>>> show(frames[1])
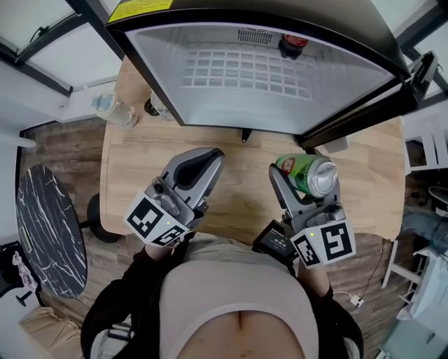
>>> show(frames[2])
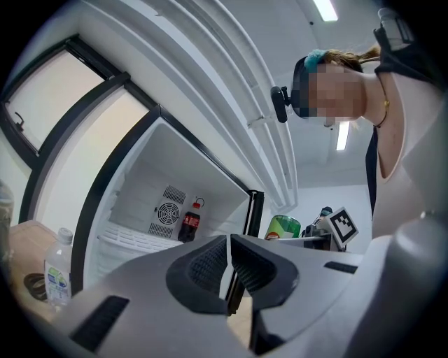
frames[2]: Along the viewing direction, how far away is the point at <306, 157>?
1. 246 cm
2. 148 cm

1

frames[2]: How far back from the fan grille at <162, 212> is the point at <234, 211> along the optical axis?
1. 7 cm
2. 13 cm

1

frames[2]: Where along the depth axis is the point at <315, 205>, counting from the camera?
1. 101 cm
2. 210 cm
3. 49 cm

2

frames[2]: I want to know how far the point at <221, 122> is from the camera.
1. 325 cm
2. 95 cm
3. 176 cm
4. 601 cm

2

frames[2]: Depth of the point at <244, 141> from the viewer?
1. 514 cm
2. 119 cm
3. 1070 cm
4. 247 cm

2

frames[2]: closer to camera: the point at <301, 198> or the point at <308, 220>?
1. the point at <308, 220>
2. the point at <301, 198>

1

